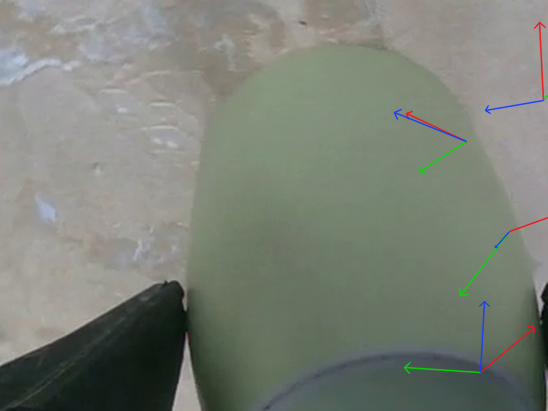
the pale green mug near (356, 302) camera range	112 mm
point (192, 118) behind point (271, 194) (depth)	67 mm
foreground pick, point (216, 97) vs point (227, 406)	point (227, 406)
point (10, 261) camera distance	224 mm
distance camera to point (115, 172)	207 mm
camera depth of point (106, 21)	184 mm
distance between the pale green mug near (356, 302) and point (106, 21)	109 mm
